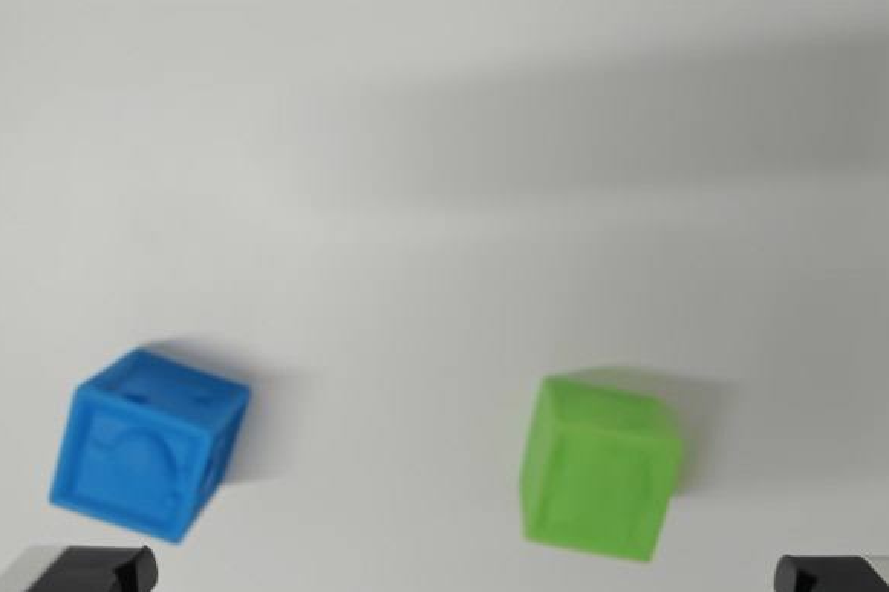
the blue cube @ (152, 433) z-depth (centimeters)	30.7
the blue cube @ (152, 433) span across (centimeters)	7.1
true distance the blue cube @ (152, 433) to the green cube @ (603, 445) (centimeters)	17.9
